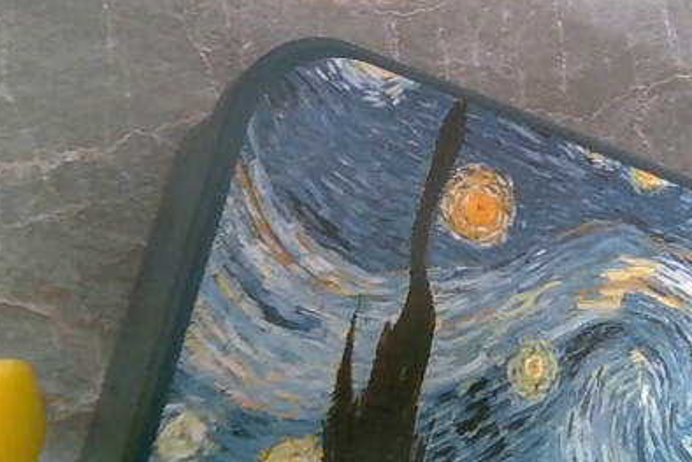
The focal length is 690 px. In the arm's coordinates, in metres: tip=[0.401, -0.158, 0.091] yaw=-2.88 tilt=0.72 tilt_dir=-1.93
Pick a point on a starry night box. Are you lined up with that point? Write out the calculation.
Starry night box: at (436, 327)
Spot straight below the gripper: (372, 390)
Offset right in the image ~ 0.010 m
Offset up in the image ~ 0.008 m
Image right, in the arm's axes = (cos(yaw), sin(yaw)) = (cos(-2.88), sin(-2.88)) = (-0.966, -0.259)
Image up, in the arm's axes = (-sin(yaw), cos(yaw)) = (0.259, -0.966)
Move = offset right * image right + offset up * image up = 0.010 * (-0.966, -0.259) + 0.008 * (0.259, -0.966) = (-0.008, -0.010) m
New position = tip + move = (0.401, -0.158) + (-0.008, -0.010) = (0.393, -0.168) m
Distance to move = sqrt((-0.008)**2 + (-0.010)**2) = 0.013 m
Lined up (within 0.02 m)? 0.013 < 0.02, so yes
